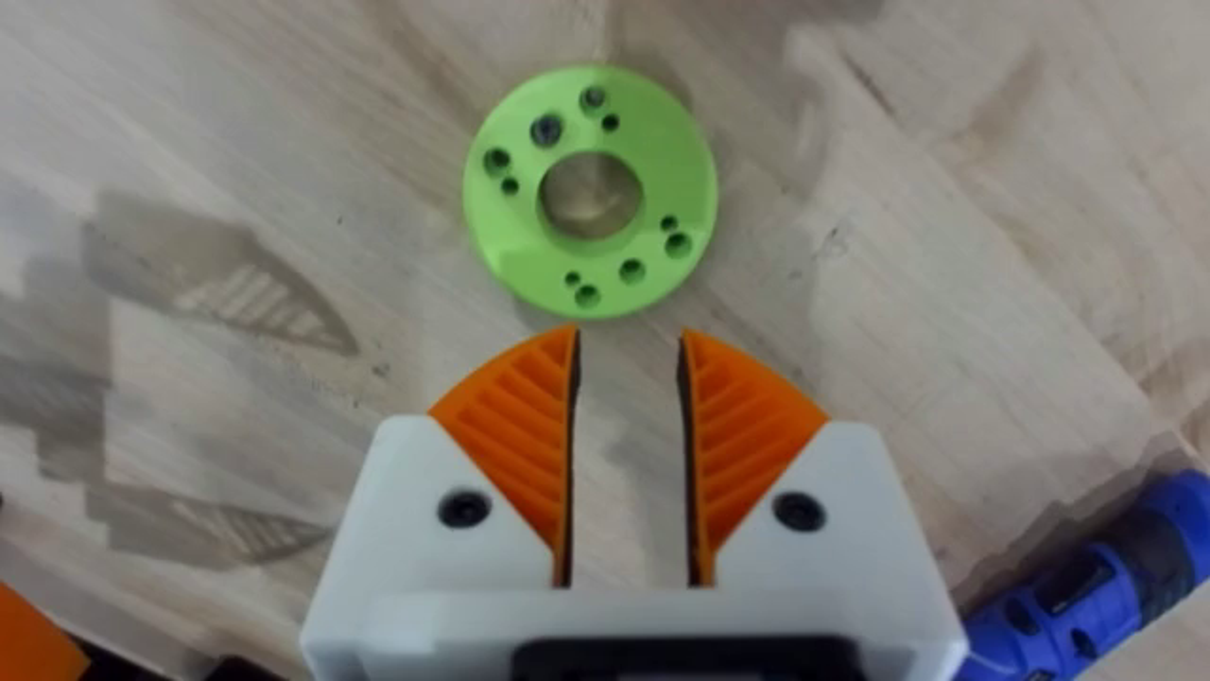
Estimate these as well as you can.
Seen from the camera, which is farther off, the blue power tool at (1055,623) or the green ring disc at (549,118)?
The blue power tool.
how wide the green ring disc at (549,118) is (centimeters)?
8.6 centimeters.
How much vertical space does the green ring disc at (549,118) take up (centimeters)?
2.0 centimeters.
